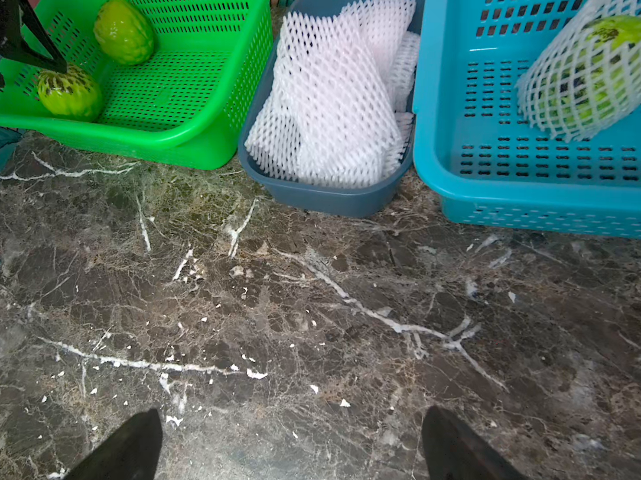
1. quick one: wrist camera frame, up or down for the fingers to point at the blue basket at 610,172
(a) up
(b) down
(a)
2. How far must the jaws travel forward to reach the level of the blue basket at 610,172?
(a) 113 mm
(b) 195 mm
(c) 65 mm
(b)
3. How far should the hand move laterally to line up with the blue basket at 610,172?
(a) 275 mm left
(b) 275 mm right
(b)
